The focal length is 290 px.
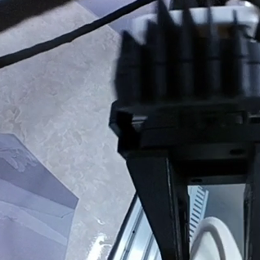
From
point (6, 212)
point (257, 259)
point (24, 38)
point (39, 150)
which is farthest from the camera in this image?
point (24, 38)

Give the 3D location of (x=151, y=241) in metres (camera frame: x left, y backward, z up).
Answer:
(-0.028, -0.403, -0.163)

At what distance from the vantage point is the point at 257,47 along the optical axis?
0.08 m

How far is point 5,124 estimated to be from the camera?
1.257 feet

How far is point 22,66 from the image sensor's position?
459 mm

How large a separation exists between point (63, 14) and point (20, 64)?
208 millimetres

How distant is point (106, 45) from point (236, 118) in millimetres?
551

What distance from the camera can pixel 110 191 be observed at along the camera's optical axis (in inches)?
16.44

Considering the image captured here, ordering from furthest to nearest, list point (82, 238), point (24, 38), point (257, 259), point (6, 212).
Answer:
point (24, 38) → point (82, 238) → point (6, 212) → point (257, 259)

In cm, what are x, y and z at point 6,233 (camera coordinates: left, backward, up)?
(14.7, -30.0, -11.4)

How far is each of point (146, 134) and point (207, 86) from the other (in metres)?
0.05

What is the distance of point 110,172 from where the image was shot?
438 mm

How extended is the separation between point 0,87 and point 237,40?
1.335 ft

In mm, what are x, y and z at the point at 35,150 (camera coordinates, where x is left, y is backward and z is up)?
(132, -389, -27)

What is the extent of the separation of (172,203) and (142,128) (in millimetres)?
36

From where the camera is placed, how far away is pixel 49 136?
1.360ft

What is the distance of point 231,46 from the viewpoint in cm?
7.9

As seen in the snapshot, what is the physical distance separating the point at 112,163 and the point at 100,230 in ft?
0.38

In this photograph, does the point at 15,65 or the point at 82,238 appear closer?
the point at 82,238

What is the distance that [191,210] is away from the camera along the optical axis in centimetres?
47.8

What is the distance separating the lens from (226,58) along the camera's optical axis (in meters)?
0.08

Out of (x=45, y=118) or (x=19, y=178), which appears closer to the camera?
(x=19, y=178)
